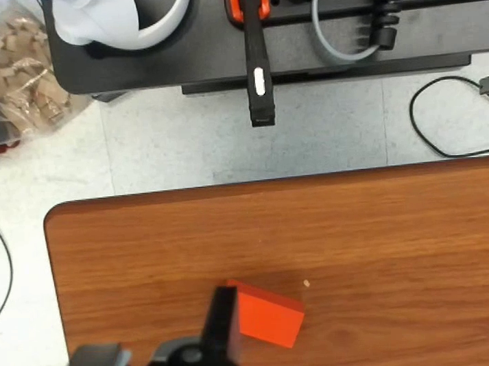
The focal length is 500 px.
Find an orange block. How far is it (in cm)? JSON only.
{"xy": [269, 312], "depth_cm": 35.5}
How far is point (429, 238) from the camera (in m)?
0.388
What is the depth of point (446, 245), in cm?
38.9
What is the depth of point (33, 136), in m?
1.072
